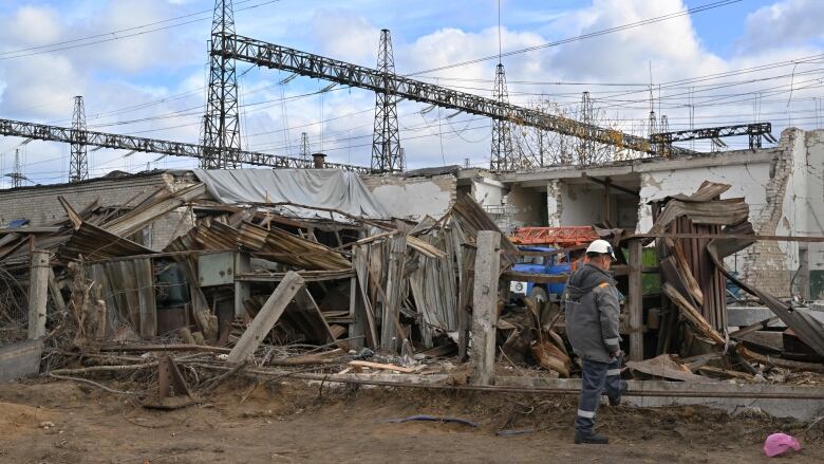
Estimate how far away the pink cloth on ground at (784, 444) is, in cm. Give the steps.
Edges: (763, 450), (799, 441)
Actual span ≈ 28.6 cm
Span in pixels = √((799 - 763)² + (450 - 441)²) = 37 px
Focal length ≈ 750 px
Depth = focal length · actual span / span in pixels = 750 · 28.6 / 37 = 579.7 cm
